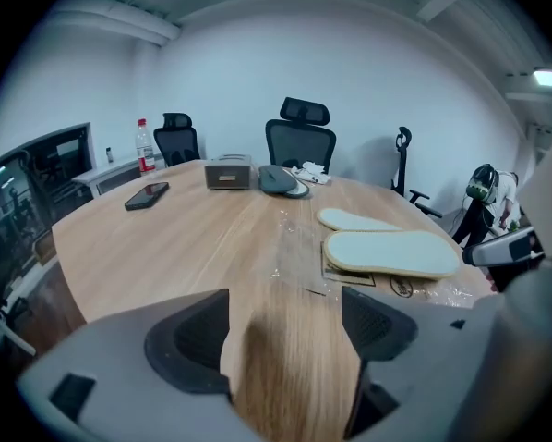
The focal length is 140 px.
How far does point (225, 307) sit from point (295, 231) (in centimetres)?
17.2

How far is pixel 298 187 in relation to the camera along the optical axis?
1.242 ft

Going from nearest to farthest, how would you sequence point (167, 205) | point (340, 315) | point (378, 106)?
point (340, 315) → point (167, 205) → point (378, 106)

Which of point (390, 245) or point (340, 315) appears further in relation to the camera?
point (390, 245)

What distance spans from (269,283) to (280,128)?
98.1 cm

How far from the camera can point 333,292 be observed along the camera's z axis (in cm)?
13.8

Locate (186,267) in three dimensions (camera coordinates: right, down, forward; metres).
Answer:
(-0.108, 0.056, 0.150)

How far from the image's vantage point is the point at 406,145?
82.6 centimetres

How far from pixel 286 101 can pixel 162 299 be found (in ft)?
3.579

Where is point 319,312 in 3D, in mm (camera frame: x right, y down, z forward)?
(43, 91, 120)

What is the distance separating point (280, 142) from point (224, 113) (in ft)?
3.142

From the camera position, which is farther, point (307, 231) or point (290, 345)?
point (307, 231)

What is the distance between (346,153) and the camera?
1246mm

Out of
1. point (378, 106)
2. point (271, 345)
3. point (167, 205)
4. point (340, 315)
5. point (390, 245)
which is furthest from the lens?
point (378, 106)

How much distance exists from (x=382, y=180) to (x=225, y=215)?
1686 millimetres

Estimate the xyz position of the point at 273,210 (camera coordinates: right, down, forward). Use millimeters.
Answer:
(-5, -22, 292)

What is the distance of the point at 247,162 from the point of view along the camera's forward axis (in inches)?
15.05

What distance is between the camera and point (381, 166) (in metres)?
1.212

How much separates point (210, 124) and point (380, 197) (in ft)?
5.845

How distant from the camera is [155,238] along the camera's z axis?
183 millimetres

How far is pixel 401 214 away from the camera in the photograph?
358 mm

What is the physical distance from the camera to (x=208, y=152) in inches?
59.71

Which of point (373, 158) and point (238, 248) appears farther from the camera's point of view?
point (373, 158)
